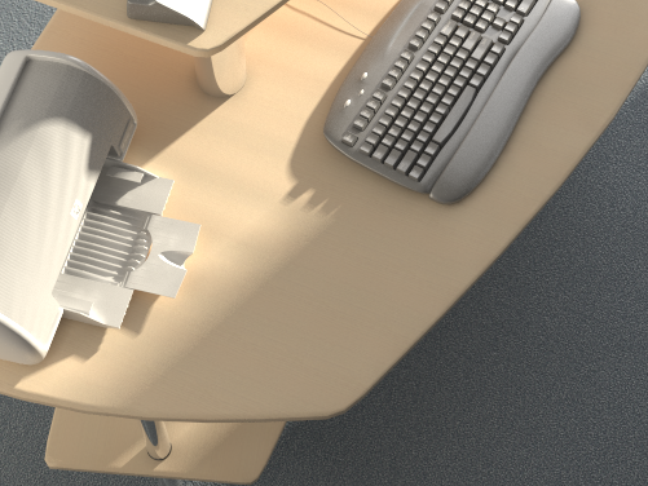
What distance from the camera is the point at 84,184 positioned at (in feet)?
5.41

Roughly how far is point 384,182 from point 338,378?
1.09 ft

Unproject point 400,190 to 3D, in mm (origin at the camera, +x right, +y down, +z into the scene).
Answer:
(116, -79, 1766)

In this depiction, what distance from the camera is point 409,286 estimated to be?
5.54ft

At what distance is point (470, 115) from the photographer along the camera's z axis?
1816 millimetres

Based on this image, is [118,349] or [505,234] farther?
[505,234]

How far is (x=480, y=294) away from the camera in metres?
2.51

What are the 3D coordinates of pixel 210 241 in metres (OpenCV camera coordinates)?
(-0.17, 0.00, 1.72)

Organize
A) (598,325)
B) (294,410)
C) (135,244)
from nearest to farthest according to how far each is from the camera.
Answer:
(294,410) → (135,244) → (598,325)

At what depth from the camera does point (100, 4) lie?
173cm

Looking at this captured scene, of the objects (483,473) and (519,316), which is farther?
(519,316)

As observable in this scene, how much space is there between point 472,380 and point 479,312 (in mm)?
161

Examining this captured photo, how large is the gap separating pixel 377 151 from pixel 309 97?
160 millimetres

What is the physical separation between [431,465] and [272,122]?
0.86 m

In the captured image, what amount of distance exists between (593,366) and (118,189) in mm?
1167

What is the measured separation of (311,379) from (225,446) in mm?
476

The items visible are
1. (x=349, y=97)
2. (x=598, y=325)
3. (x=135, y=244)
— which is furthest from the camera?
(x=598, y=325)

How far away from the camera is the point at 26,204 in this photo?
1.57 meters

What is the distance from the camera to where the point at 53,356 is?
1.62m

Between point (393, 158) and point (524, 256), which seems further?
point (524, 256)

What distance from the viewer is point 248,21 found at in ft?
5.64

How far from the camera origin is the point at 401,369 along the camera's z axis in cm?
241

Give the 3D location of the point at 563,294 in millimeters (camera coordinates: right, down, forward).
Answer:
(518, 112, 2511)
